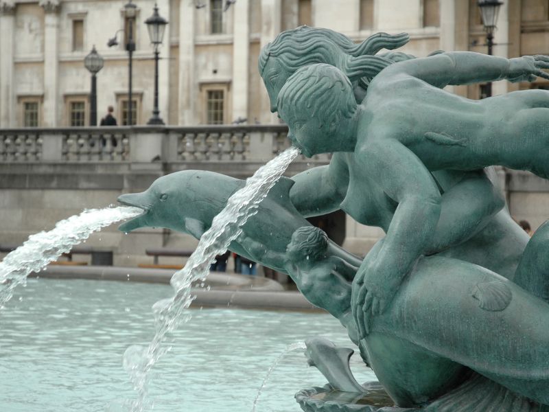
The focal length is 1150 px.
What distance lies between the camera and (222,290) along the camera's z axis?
12.1m

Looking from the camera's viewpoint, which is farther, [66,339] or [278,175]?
[66,339]

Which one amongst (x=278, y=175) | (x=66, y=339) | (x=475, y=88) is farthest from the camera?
(x=475, y=88)

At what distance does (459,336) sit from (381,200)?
0.73 metres

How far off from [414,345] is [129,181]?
71.4 feet

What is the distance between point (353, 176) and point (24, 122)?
52171 millimetres

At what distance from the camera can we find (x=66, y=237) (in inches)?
253

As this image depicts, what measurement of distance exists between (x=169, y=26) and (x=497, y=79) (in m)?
48.0

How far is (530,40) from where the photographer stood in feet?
151

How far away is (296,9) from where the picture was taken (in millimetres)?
49562

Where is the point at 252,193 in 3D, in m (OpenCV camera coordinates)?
(-0.10, -0.05, 5.12)

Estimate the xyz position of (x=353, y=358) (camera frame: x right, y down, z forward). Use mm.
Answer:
(584, 1126, 8477)

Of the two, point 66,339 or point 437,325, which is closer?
point 437,325

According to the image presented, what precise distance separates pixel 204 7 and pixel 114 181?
87.5ft

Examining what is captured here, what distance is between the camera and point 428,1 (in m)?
47.2

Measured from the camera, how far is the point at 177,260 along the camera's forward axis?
23.7 meters

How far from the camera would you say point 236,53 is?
5069 centimetres

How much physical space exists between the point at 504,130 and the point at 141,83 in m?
49.1

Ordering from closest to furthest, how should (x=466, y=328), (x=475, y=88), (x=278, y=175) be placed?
(x=466, y=328)
(x=278, y=175)
(x=475, y=88)

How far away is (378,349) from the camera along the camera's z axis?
4.37 m

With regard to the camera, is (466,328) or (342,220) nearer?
(466,328)

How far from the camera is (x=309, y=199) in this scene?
209 inches

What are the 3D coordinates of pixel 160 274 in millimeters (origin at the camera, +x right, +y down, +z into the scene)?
(-1570, 944, 15898)
